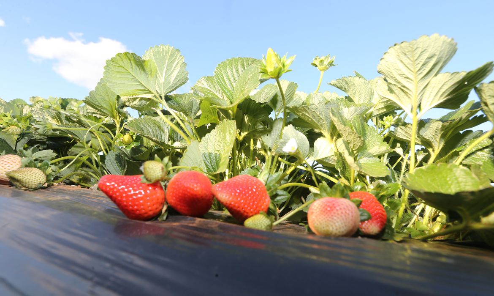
Query: How far does the green strawberry leaf at (x=409, y=75) lie from the point of view of this shot (inches)? Tell me briefly.
Result: Somewhere near 11.7 inches.
Query: How far does the ripe red strawberry at (x=134, y=195) lie from the point of view of this shot (inches)? Tell me briefly.
Result: Somewhere near 10.5 inches.
Query: How far does the unripe green strawberry at (x=333, y=217) lie from the point of view of this shot (inches)? Tell me briefly.
Result: Somewhere near 9.6 inches.
